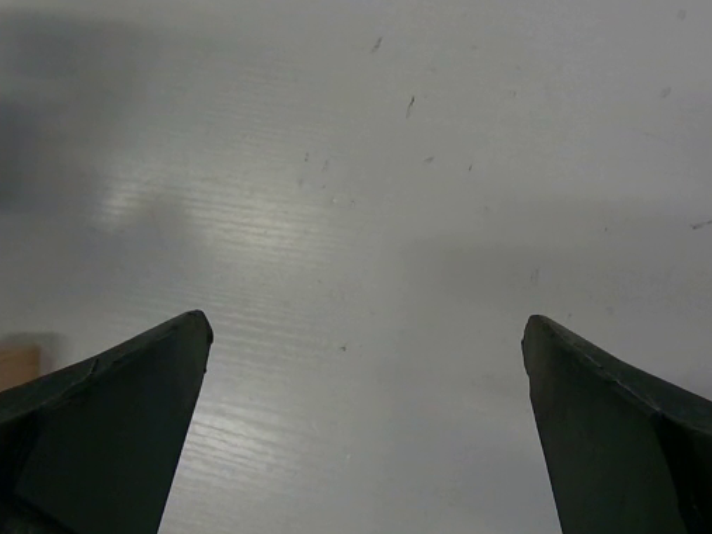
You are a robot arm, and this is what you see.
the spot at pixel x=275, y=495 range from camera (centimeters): 26
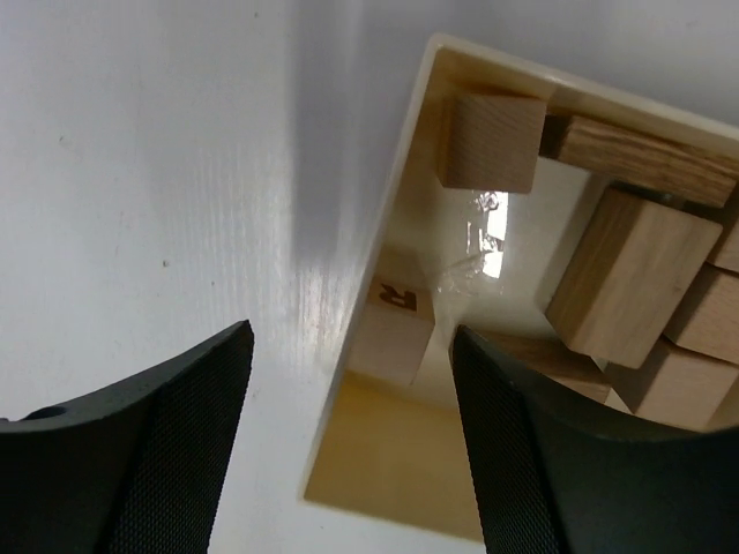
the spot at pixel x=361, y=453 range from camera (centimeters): 18
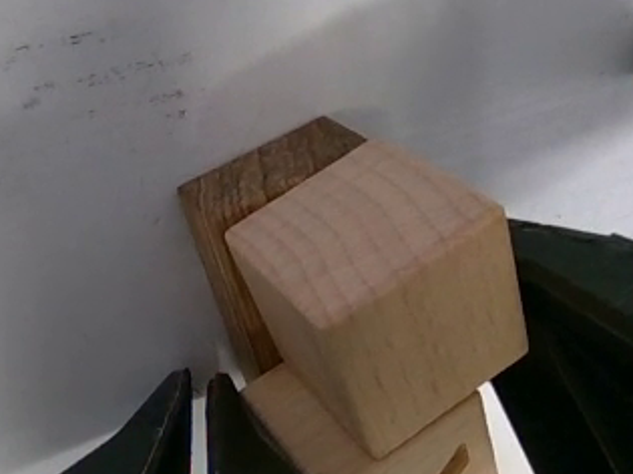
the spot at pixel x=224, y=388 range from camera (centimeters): 13
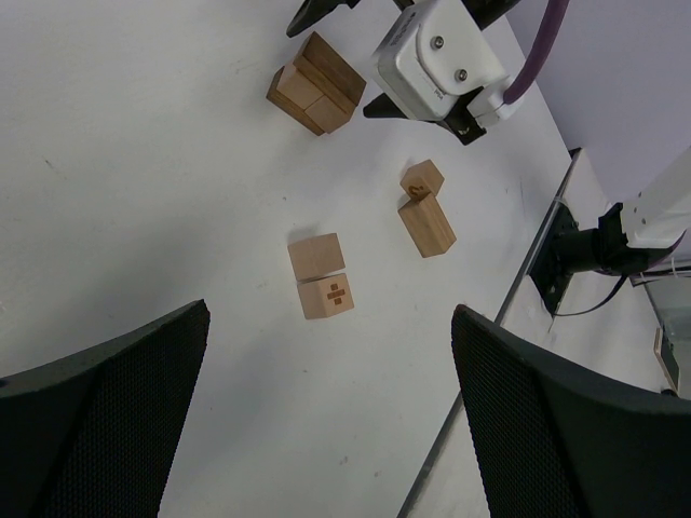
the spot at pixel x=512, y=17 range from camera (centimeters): 73
